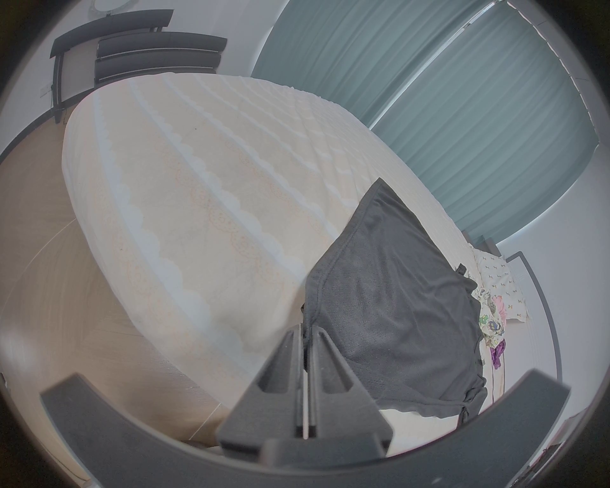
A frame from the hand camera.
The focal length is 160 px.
How far is the spot at pixel (268,114) from where the picture was taken?
Answer:
290 mm
please estimate depth for the spot at pixel (367,123)
Answer:
1264 mm
How far from the camera would you say the spot at pixel (415,325) is?
Answer:
172 mm
Which of these two is further from the camera: the spot at pixel (366,115), the spot at pixel (370,374)?
Answer:
The spot at pixel (366,115)
